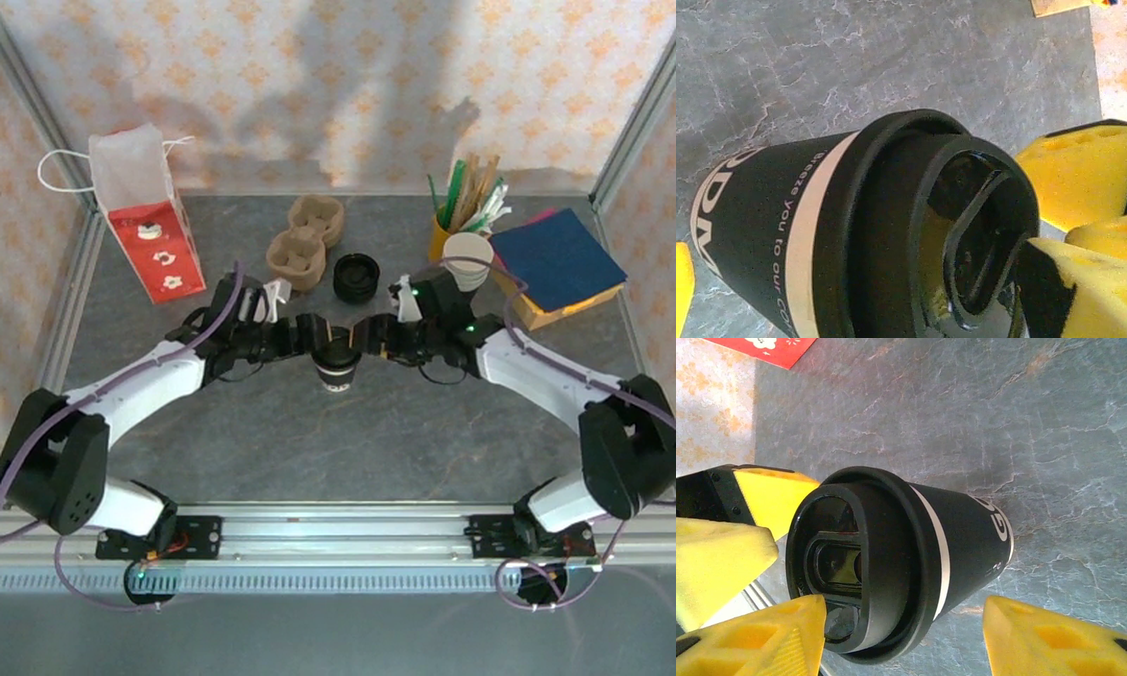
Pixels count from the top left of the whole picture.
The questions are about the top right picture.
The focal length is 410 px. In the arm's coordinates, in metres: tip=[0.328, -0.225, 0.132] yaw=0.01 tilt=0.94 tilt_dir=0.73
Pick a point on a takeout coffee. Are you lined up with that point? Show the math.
Takeout coffee: pixel (833, 244)
Going straight down, the gripper lands at: (826, 254)
Offset right in the picture ~ -0.001 m
Offset up in the picture ~ 0.003 m
Picture right, in the arm's axes = (cos(yaw), sin(yaw)) = (cos(0.01), sin(0.01)) = (1.000, 0.010)
Picture up, in the arm's axes = (-sin(yaw), cos(yaw)) = (-0.010, 1.000)
Move = offset right * picture right + offset up * picture up = -0.001 * (1.000, 0.010) + 0.003 * (-0.010, 1.000) = (-0.001, 0.003) m
Target = tip + move = (0.328, -0.225) + (-0.001, 0.003) = (0.327, -0.222) m
Length of the move = sqrt((-0.001)**2 + 0.003**2) = 0.003 m
Lined up (within 0.02 m)? 0.003 < 0.02, so yes
